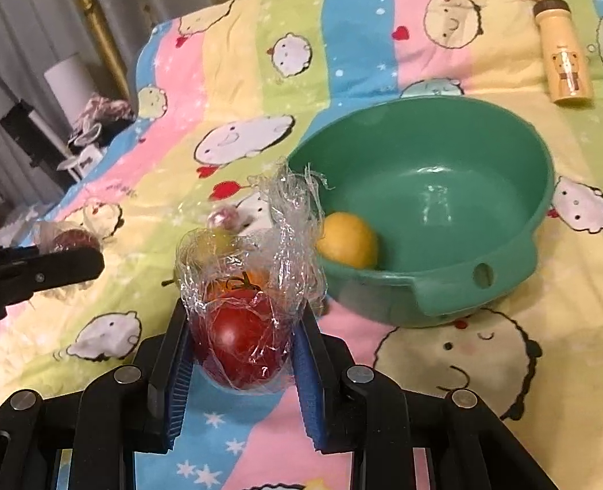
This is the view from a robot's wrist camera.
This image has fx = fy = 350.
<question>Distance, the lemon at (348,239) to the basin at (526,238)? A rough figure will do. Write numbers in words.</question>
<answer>Twelve centimetres</answer>
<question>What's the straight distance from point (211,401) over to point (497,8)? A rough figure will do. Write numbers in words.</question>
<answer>Fifty-nine centimetres</answer>
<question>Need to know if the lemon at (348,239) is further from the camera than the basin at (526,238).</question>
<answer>Yep</answer>
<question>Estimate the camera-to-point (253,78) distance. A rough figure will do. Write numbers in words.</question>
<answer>Fifty-eight centimetres</answer>
